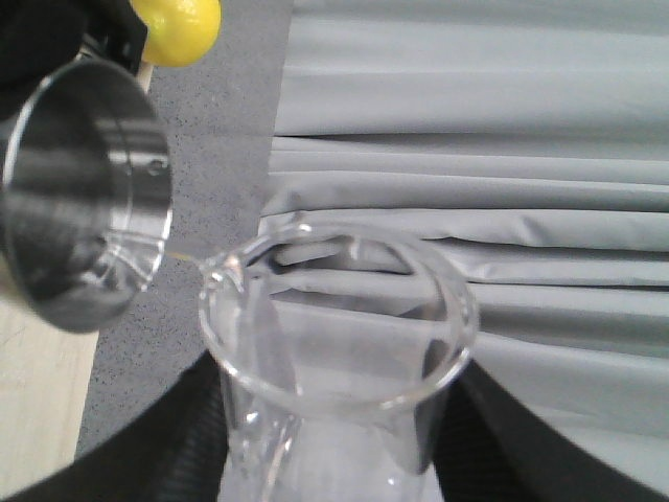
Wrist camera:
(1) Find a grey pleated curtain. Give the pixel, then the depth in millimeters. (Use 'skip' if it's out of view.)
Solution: [492, 136], 705 mm
